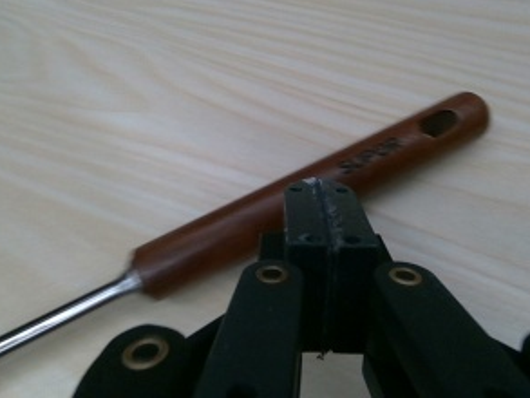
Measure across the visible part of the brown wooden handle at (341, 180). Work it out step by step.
Real size ≈ 12.9 cm
Edge pixels: (141, 277), (488, 109)
Apparent size = √((488 − 141)² + (277 − 109)²) = 386 px
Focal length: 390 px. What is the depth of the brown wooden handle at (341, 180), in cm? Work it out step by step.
Depth = focal length × real size / apparent size = 390 × 12.9 / 386 = 13.0 cm
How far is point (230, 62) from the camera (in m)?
0.17
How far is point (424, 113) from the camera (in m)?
0.14
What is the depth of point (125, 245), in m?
0.13
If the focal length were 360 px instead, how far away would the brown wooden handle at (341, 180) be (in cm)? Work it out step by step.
Depth = focal length × real size / apparent size = 360 × 12.9 / 386 = 12.0 cm
